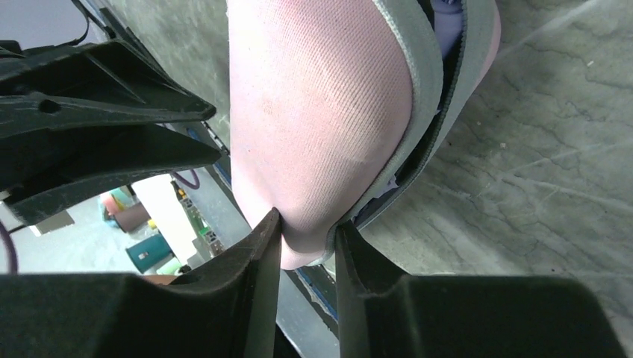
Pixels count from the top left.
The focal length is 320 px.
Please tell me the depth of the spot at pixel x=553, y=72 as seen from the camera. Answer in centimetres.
Depth: 8.4 cm.
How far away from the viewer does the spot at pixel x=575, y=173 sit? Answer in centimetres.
The depth is 9.2 cm.
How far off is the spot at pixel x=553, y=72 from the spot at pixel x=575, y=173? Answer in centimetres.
My estimate is 3.0 cm.
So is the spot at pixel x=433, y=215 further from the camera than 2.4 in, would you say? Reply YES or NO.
YES.
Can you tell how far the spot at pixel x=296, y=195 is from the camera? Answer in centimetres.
12.3 cm from the camera.
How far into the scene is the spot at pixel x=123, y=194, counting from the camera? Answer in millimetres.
I'd estimate 3011 mm.
